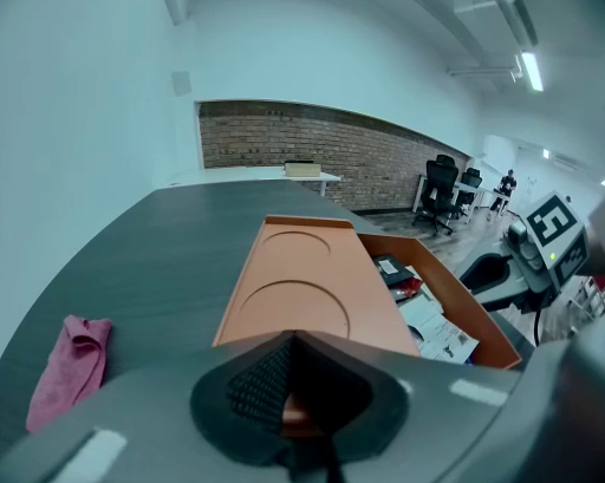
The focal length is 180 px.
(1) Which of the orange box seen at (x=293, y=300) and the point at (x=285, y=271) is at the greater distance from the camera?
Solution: point at (x=285, y=271)
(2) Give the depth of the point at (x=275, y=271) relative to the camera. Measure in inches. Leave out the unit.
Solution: 6.6
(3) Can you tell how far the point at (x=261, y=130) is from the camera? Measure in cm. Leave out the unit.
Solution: 160.7
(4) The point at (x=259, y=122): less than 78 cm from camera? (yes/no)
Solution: No.
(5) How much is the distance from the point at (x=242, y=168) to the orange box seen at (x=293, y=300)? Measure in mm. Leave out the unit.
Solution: 1549
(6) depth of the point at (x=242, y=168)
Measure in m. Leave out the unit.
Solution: 1.436
